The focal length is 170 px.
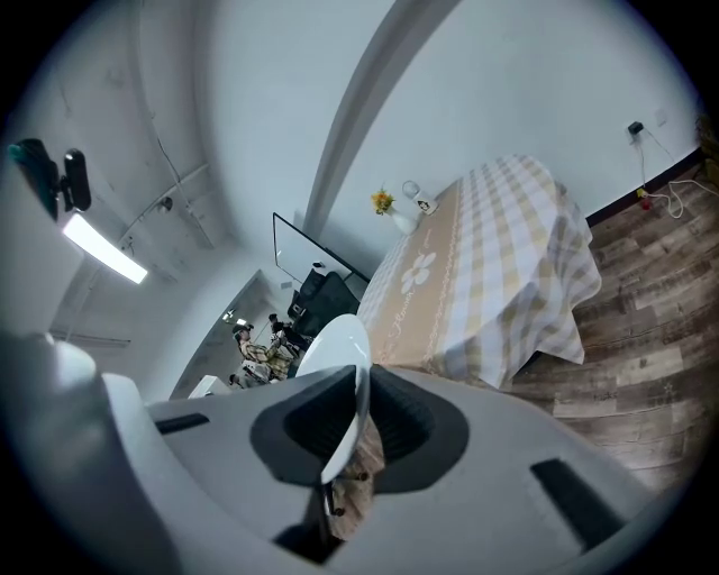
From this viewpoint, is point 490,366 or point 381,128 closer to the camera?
point 490,366

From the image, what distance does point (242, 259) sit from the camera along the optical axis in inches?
105.16

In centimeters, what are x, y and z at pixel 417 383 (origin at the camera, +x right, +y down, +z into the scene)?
(2.9, 5.3, 7.7)

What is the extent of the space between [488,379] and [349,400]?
320 millimetres

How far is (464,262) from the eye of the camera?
1.173ft

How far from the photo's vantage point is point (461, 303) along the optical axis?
29.2cm

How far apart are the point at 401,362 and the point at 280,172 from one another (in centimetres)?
145.0

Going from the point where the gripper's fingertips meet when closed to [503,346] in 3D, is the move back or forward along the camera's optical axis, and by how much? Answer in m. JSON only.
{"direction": "forward", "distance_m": 0.115}

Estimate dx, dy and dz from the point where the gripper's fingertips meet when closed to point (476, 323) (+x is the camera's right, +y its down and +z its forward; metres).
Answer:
(0.188, 0.014, 0.125)

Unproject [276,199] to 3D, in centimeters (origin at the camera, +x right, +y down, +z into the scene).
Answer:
(-77.8, -75.3, 137.4)

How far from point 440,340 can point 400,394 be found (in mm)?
250

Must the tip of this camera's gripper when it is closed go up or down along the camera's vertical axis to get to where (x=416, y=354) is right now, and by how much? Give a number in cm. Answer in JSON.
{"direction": "down", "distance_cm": 9.5}

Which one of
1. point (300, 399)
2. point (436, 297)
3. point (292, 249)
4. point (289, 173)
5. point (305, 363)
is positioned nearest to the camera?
point (300, 399)

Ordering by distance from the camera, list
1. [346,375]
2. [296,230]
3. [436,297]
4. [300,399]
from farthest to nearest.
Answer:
[296,230] → [436,297] → [346,375] → [300,399]

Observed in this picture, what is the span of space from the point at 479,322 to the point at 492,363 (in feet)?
0.31

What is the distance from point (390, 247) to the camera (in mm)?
1438

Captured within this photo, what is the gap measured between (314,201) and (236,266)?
2.25m

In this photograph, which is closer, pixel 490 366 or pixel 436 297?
pixel 490 366

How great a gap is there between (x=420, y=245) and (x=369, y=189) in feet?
2.13

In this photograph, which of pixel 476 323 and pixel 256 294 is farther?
pixel 256 294

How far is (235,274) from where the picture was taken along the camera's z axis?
254.2 centimetres

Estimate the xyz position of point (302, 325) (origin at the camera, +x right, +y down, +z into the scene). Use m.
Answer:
(-0.586, 0.439, 1.606)

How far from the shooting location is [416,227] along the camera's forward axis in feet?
2.88

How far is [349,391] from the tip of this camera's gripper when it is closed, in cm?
2.0

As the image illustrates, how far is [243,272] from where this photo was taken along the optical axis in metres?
2.62

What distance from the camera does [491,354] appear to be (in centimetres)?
23.4

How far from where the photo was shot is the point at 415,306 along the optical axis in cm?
44.6
